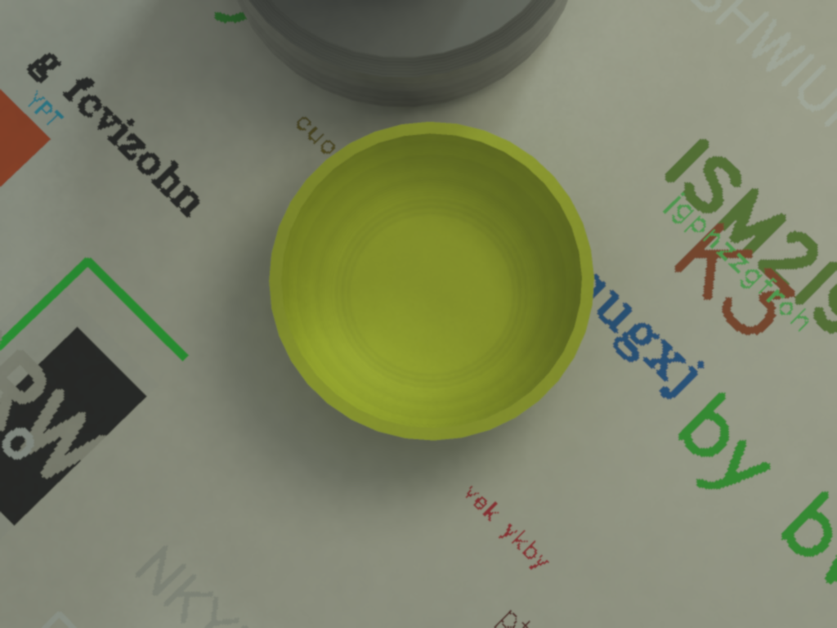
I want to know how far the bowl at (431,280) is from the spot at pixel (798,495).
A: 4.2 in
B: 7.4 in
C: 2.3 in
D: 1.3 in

A

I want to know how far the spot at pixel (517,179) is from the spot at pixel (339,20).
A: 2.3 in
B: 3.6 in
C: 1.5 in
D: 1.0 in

A

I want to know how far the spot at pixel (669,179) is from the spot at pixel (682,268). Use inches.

0.9 in

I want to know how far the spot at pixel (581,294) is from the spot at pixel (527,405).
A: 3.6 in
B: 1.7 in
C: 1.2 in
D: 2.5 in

C

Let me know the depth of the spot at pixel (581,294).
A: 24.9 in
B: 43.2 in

A

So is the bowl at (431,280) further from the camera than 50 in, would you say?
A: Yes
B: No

B

